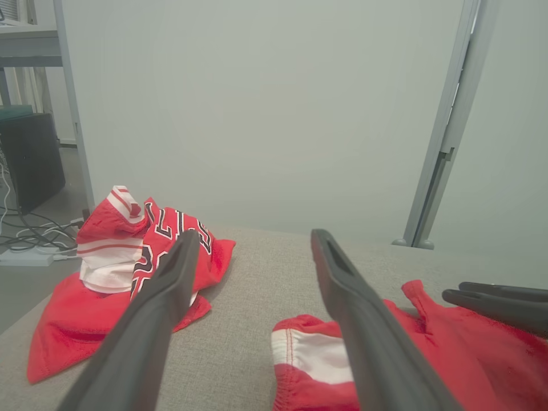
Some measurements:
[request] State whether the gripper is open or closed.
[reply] It is open.
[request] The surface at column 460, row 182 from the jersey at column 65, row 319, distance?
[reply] about 82.3 centimeters
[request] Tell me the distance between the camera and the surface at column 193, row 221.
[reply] about 34.6 centimeters
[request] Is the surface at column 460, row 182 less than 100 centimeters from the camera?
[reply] yes
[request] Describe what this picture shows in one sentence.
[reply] Two dark gripper fingers reach over a beige surface with red and white clothing on the left and right, in front of pale partition panels.
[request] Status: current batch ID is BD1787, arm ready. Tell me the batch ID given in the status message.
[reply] BD1787
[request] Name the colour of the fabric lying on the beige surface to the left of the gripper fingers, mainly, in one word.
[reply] Red
